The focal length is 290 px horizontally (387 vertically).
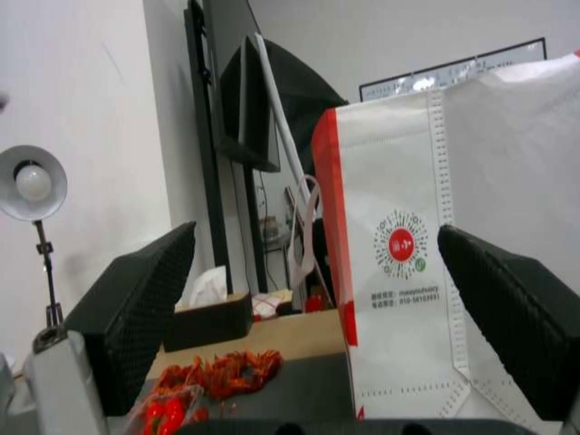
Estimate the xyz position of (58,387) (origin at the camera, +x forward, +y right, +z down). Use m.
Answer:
(0.061, -0.049, 0.027)

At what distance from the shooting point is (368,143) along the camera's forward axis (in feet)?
0.828

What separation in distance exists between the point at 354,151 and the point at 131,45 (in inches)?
34.44

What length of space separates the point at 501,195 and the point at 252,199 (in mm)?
1319

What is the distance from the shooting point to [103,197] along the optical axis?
0.885 m

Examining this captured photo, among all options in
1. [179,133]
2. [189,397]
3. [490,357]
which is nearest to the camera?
[490,357]

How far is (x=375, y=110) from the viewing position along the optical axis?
0.251 m

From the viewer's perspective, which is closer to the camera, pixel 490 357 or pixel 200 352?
pixel 490 357

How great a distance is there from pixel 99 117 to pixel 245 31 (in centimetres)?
54.3

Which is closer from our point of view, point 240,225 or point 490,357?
point 490,357

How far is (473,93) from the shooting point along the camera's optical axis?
0.762ft

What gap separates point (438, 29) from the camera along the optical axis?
255.2 centimetres

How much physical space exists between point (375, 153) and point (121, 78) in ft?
2.916

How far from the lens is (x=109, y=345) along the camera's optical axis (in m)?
0.069

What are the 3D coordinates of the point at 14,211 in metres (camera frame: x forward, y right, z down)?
(0.604, -0.582, -0.013)

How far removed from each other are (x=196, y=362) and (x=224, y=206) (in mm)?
671

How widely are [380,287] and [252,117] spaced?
3.044 ft

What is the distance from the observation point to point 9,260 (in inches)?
36.49

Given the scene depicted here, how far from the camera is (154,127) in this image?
860 millimetres

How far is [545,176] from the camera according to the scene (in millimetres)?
216

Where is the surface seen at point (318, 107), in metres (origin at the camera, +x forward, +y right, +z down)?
(1.374, 0.125, -0.396)

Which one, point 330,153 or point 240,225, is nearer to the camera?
point 330,153

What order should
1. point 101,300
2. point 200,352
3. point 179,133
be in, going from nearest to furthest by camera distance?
1. point 101,300
2. point 200,352
3. point 179,133
